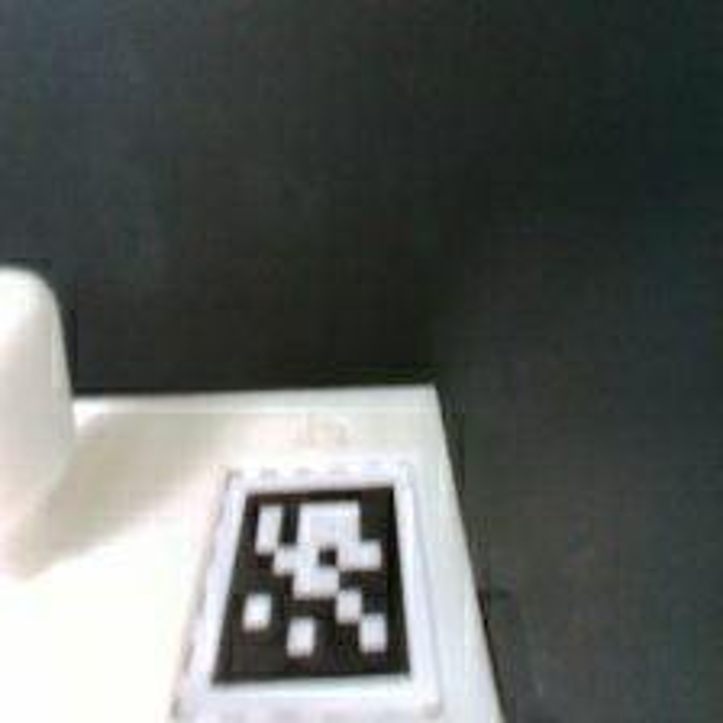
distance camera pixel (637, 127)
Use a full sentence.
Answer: The z-distance from the camera to pixel (637, 127) is 100 millimeters.
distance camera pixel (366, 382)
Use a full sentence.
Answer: The z-distance from the camera to pixel (366, 382) is 108 millimeters.
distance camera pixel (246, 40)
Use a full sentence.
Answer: The z-distance from the camera to pixel (246, 40) is 98 millimeters.
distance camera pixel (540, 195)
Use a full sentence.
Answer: The z-distance from the camera to pixel (540, 195) is 102 millimeters.
